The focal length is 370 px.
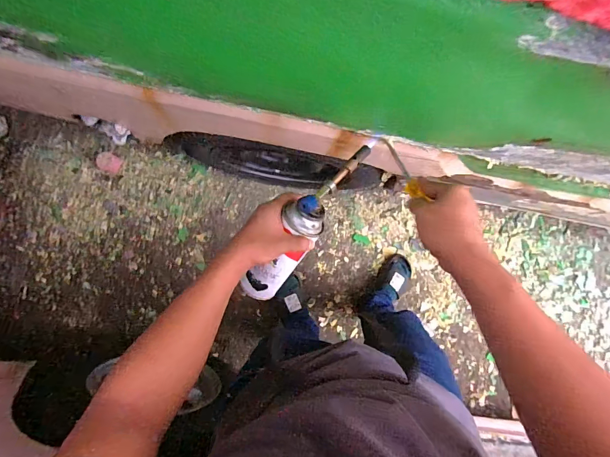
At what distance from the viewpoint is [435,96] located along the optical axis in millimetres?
452

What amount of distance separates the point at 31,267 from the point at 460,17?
1.414 meters

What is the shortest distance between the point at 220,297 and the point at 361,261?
2.989 ft

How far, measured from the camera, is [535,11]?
0.274 meters

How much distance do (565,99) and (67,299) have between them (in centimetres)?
141.7

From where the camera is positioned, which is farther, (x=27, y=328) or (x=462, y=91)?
(x=27, y=328)

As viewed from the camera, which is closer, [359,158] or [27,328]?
[359,158]

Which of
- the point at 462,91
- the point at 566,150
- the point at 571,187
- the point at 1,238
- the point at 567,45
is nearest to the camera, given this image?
the point at 567,45

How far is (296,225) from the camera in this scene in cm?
50.1

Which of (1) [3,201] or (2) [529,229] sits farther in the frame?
(2) [529,229]

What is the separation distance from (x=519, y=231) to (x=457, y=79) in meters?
1.138

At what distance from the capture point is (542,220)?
1.360 meters

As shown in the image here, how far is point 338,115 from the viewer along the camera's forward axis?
541mm

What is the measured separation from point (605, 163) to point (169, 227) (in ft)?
3.768

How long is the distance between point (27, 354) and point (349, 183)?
1222 millimetres

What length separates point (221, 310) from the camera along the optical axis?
0.460m

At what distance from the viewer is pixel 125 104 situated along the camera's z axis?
80.6cm

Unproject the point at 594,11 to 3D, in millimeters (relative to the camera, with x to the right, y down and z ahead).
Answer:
(193, -145, 245)

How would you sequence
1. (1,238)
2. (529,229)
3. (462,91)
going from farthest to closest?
(529,229), (1,238), (462,91)

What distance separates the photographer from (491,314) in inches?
13.38

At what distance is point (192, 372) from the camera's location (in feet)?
1.364

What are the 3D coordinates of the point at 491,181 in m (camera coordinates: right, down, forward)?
(0.374, -0.094, 0.738)

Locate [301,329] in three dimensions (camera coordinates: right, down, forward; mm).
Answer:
(-13, 336, 1225)
